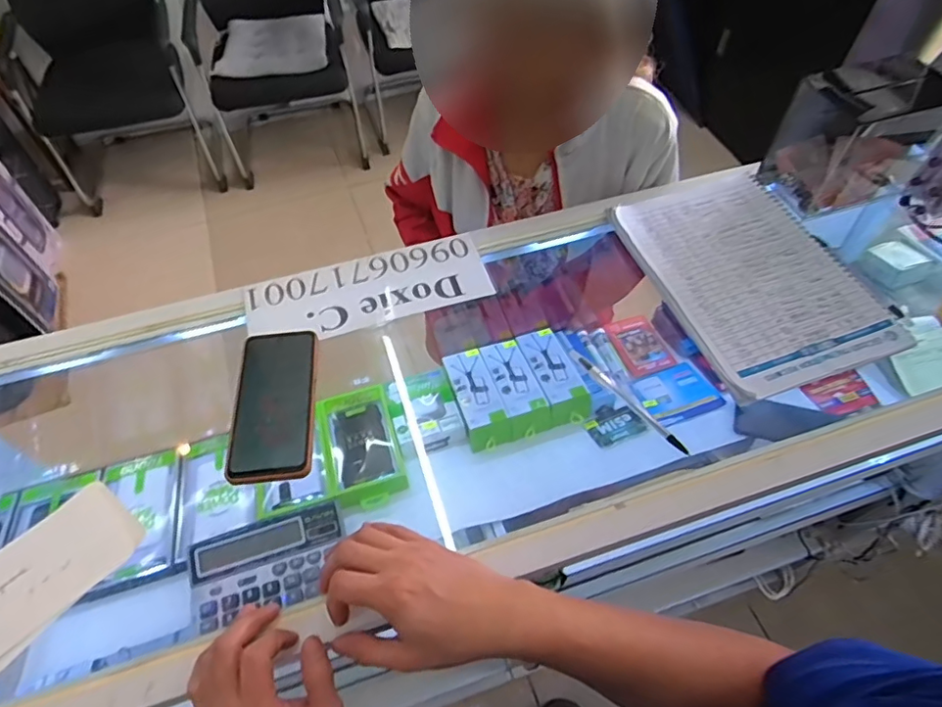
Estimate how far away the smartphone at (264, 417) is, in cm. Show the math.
Edge pixels: (273, 333), (267, 482)
True span parallel to the image plane ~ 14.8 cm
Span in the image = sqrt((273 - 267)**2 + (482 - 333)**2) = 149 px
Focal length ~ 560 px
Depth = focal length * true span / span in the image = 560 * 14.8 / 149 = 55.6 cm
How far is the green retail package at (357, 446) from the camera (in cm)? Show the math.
Edge pixels: (342, 394), (374, 506)
True span parallel to the image plane ~ 16.9 cm
Span in the image = sqrt((374 - 342)**2 + (506 - 394)**2) = 116 px
Depth = focal length * true span / span in the image = 560 * 16.9 / 116 = 81.6 cm
